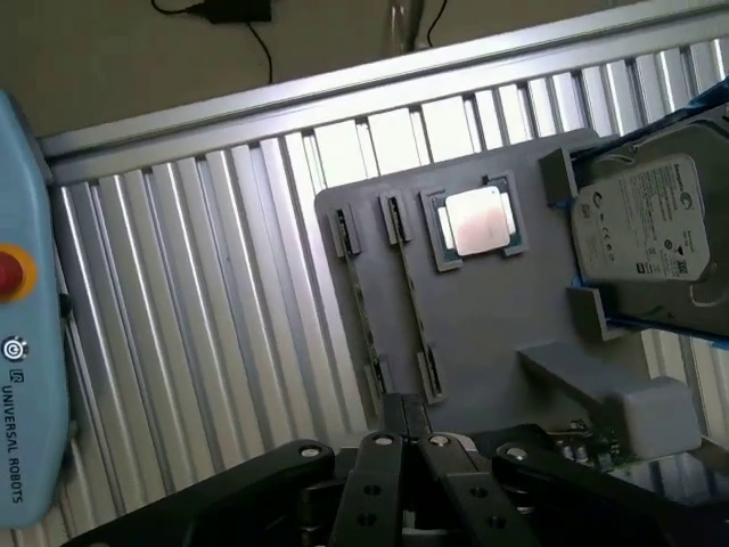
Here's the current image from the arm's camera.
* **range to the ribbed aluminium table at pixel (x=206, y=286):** 13 inches
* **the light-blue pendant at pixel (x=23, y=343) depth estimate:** 11 inches
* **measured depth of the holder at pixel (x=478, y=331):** 13 inches
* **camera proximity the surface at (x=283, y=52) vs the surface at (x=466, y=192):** the surface at (x=466, y=192)
